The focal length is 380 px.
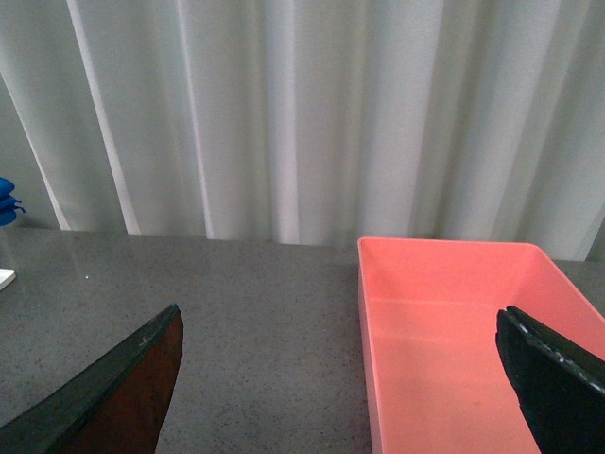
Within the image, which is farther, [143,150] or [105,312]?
[143,150]

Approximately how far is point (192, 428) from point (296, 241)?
1.246 feet

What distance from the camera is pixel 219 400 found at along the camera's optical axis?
1.344ft

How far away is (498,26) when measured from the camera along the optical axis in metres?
0.512

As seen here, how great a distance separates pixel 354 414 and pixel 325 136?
409 millimetres

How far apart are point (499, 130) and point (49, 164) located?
76.0cm

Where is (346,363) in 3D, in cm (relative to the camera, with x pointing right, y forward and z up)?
(5.3, 45.1, -15.8)

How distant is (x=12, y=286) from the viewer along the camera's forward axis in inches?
23.23

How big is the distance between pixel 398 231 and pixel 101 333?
493 mm

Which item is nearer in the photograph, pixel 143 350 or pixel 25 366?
pixel 143 350

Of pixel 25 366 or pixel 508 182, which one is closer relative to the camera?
pixel 25 366

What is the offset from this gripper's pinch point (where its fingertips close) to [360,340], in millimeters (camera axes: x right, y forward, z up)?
(67, 384, -117)

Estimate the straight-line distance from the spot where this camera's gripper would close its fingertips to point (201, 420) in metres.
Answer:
0.355

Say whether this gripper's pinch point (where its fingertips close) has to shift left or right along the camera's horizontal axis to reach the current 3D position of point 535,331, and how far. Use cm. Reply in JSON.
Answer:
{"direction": "right", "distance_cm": 4.5}

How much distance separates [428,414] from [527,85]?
45.2cm

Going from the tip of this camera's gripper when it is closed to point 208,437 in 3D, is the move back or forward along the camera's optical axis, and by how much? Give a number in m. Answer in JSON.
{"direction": "forward", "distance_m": 0.273}

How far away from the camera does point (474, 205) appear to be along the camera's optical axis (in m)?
0.630

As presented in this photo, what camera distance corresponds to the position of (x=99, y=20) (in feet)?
1.772

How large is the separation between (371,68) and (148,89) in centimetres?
35.7

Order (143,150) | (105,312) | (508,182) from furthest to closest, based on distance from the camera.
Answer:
(143,150), (508,182), (105,312)

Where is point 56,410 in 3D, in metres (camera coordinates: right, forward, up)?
(-0.042, 0.064, -0.031)

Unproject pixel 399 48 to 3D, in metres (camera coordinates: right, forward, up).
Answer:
(0.135, 0.523, 0.256)

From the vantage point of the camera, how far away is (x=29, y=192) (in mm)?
722

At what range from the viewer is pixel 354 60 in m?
0.560

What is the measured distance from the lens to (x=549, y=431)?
0.266 feet

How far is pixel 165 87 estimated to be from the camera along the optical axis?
60.8 centimetres

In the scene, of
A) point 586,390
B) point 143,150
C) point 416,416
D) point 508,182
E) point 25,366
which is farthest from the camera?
point 143,150
